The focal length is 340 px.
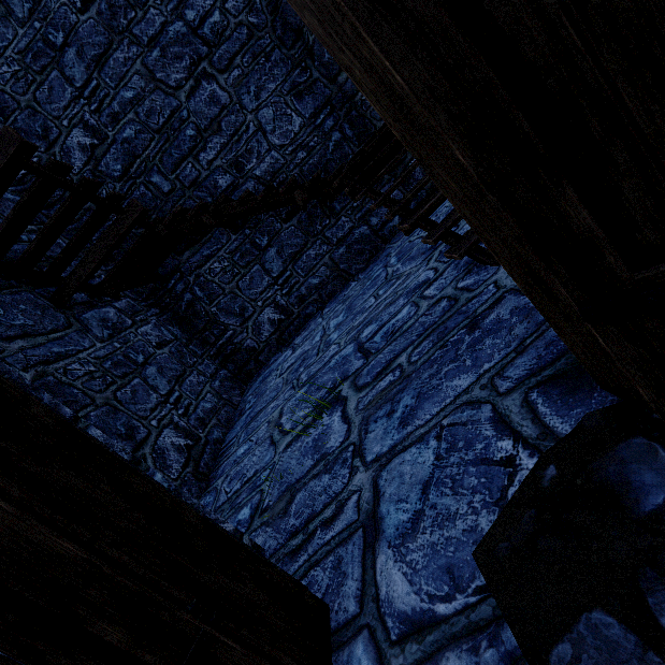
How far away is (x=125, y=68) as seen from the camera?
6.55 m

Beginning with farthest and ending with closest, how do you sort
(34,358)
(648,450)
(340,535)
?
1. (34,358)
2. (340,535)
3. (648,450)

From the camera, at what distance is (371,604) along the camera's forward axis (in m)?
1.58

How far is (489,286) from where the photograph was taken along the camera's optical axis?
115 inches

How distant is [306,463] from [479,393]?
5.54 feet

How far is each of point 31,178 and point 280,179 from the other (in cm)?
498

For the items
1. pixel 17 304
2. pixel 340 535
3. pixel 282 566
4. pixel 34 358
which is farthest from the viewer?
pixel 17 304

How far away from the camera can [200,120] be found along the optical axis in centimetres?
686

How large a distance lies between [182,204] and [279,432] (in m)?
5.60

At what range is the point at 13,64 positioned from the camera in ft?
21.0

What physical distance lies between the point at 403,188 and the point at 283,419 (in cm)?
565

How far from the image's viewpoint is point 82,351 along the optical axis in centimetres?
488

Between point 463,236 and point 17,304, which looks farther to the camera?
point 17,304

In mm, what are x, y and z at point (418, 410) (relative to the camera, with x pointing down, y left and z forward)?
(546, -595, 2387)

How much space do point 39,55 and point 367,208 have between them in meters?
6.82

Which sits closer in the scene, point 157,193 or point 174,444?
point 174,444

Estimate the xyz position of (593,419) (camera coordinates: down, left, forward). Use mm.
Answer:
(363, -1084, 1438)

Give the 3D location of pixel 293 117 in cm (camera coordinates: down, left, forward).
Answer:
(-433, 78, 696)

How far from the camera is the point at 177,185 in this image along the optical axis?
281 inches

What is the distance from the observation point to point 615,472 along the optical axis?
1.23 metres

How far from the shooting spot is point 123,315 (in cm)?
631

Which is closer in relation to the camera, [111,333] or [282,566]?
[282,566]

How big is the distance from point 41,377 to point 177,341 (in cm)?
310
